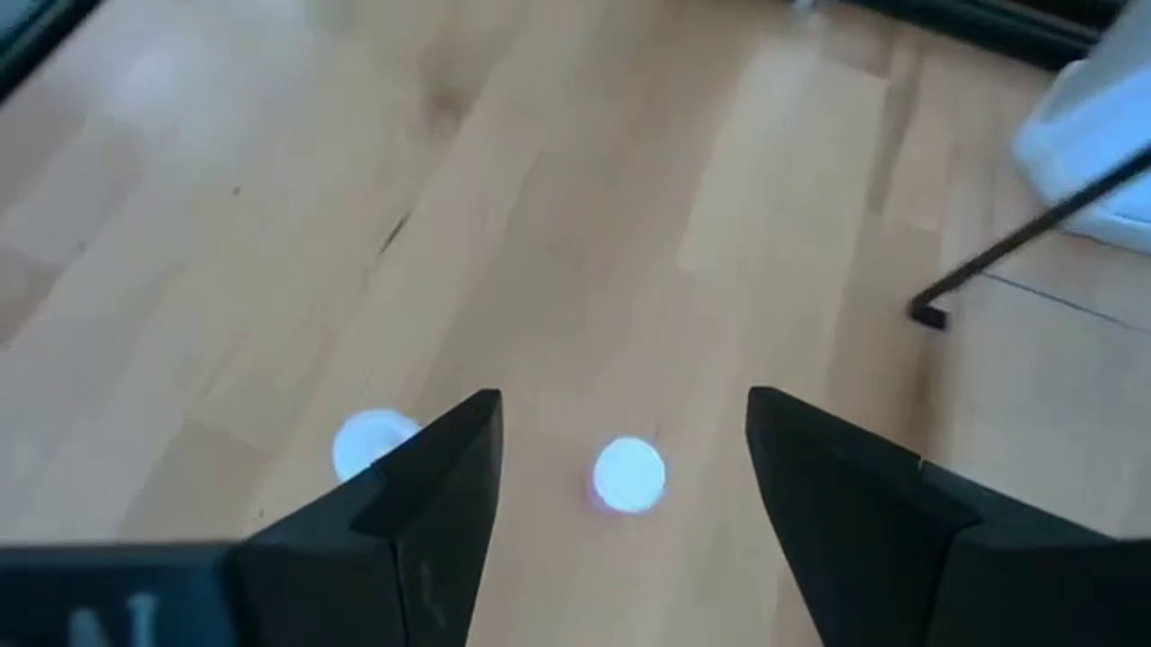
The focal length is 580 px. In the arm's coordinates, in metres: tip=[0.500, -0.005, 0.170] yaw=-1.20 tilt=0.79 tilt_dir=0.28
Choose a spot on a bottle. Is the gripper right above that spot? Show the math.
Bottle: pixel (628, 475)
Going straight down, the gripper lands at: (562, 515)
Error right in the image ≈ 0.019 m
Error up in the image ≈ 0.008 m
Image right, in the arm's axes = (cos(yaw), sin(yaw)) = (cos(-1.20), sin(-1.20)) = (0.362, -0.932)
Image up, in the arm's axes = (-sin(yaw), cos(yaw)) = (0.932, 0.362)
Move = error right * image right + error up * image up = 0.019 * (0.362, -0.932) + 0.008 * (0.932, 0.362) = (0.014, -0.015) m
Goal = tip + move = (0.500, -0.005) + (0.014, -0.015) = (0.514, -0.020) m
Distance to move = sqrt(0.014^2 + (-0.015)^2) = 0.021 m
Lined up (within 0.02 m)? 0.021 >= 0.02, so no
